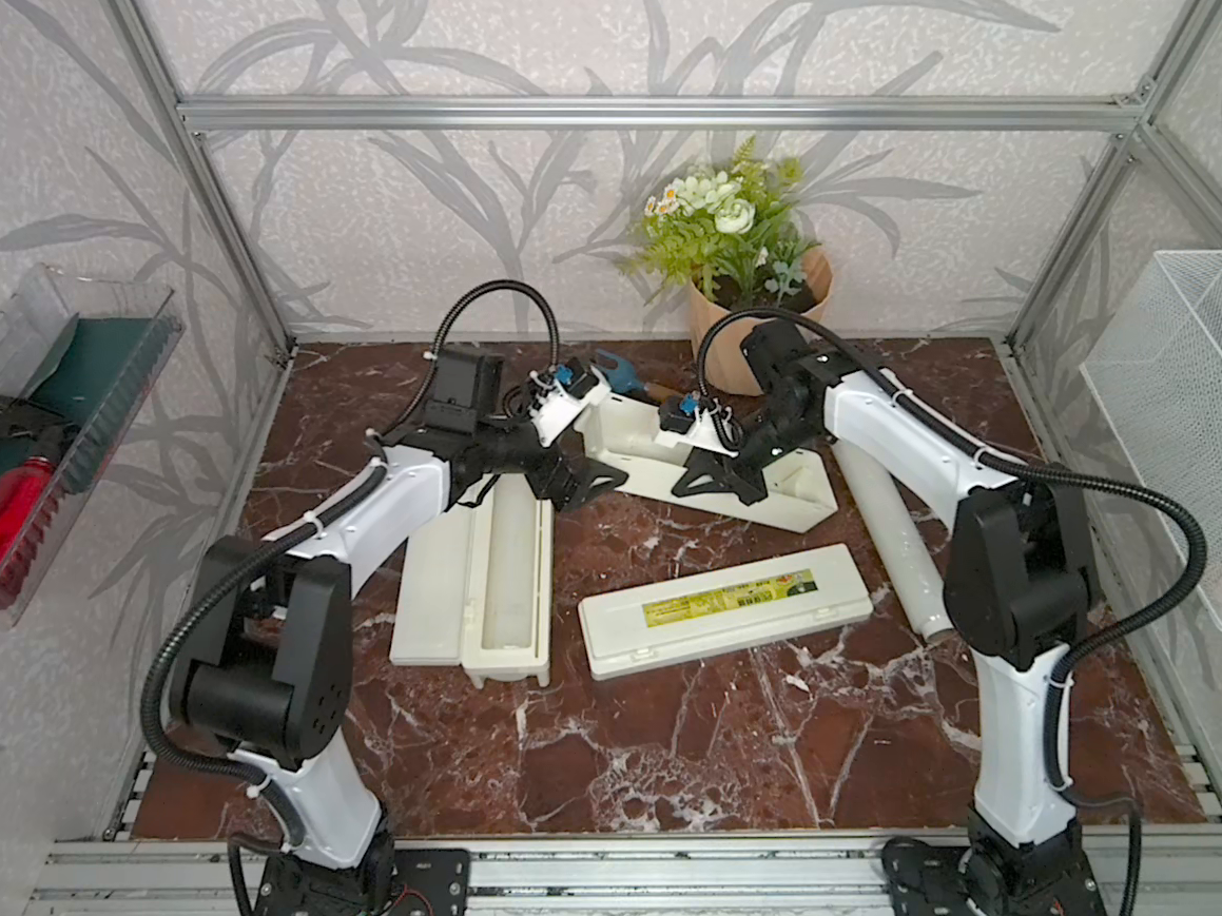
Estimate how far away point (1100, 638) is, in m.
0.553
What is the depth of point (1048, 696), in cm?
58.9
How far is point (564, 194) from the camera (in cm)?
108.0
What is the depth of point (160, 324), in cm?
74.8
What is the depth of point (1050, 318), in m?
1.194
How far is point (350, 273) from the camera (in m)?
1.174
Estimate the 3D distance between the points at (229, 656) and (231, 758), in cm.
8.7
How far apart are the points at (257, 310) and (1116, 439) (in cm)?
114.6
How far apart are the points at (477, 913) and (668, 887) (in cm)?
18.6
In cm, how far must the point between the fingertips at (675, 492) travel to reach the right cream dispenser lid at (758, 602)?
16.5
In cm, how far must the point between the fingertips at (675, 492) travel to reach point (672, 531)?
13.1
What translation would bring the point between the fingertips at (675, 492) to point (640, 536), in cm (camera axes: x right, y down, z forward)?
-3.7, 6.9, 11.1
